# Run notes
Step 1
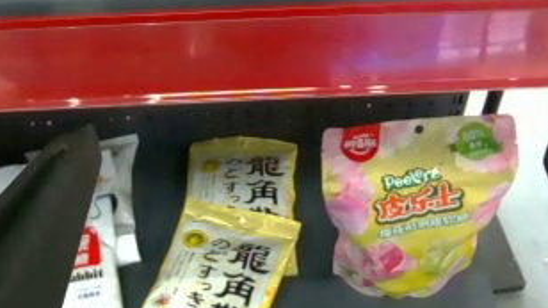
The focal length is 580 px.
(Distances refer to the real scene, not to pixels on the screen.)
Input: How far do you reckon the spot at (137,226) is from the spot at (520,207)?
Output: 94.6cm
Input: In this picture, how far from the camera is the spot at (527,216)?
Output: 128.1cm
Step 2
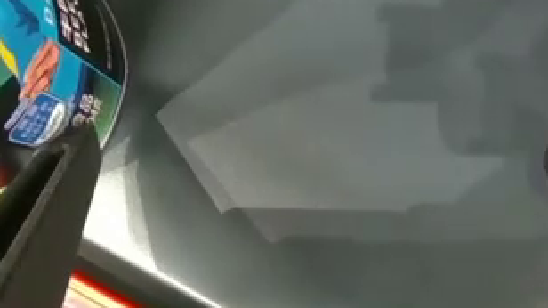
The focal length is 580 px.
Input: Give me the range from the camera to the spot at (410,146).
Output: 13.5cm
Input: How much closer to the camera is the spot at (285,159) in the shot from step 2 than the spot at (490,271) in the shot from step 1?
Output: 103.7cm
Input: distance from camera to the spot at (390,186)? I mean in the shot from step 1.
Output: 51.1cm
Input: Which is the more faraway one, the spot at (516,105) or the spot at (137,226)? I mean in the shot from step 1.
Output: the spot at (516,105)
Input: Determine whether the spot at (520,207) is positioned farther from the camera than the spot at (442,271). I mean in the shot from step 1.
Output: yep
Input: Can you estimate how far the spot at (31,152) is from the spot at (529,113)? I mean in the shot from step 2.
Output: 11.0cm
